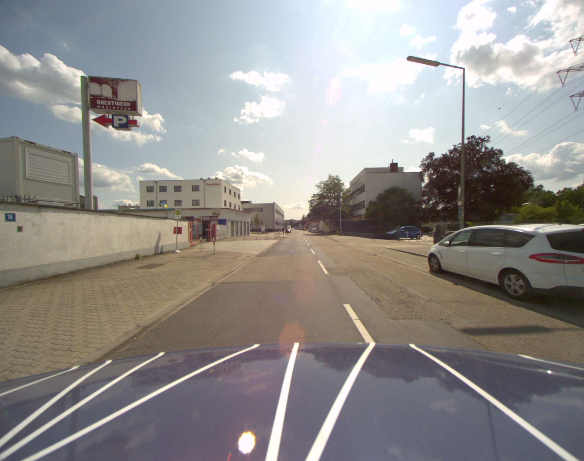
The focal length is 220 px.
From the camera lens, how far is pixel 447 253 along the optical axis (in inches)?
267

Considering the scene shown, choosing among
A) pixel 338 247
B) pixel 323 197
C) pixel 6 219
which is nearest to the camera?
pixel 6 219

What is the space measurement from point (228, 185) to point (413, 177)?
44.1 m

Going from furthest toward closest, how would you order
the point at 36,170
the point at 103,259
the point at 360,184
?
1. the point at 360,184
2. the point at 36,170
3. the point at 103,259

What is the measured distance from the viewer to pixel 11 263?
5.46 meters

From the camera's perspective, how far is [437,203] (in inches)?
1441

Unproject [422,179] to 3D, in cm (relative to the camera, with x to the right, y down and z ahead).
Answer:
(2226, -861, 3767)

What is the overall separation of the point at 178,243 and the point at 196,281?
867 centimetres

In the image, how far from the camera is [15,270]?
5.55 meters

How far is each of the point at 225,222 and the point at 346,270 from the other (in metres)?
28.8

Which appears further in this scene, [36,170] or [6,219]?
[36,170]

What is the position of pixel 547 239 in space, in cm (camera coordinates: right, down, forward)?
(491, 18, 420)

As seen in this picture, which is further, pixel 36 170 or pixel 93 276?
pixel 36 170

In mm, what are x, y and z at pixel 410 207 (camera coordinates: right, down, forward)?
(23418, -4450, 43690)

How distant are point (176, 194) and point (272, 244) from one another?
43.8 m

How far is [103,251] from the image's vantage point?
835cm

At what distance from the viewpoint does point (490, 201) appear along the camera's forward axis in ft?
98.7

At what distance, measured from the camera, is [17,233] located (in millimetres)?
5554

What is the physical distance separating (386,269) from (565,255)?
5.18 metres

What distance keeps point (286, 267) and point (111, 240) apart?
22.4ft

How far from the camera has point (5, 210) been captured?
5.37 m

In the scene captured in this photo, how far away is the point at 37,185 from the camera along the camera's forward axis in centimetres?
1100

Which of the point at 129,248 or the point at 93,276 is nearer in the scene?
the point at 93,276
